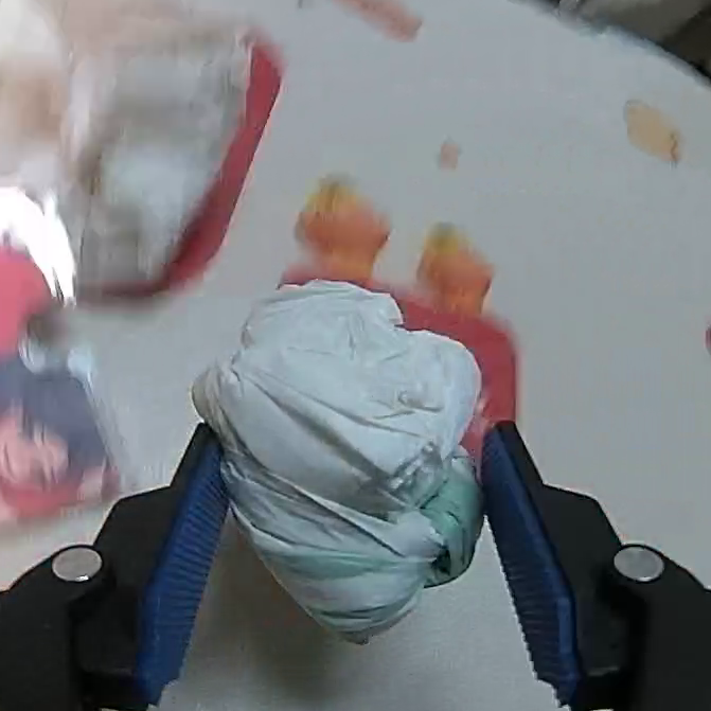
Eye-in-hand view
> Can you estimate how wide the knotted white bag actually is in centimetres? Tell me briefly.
The real width of the knotted white bag is roughly 5.0 cm.
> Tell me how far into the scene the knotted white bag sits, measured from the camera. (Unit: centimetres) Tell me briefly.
The depth of the knotted white bag is 9.6 cm.
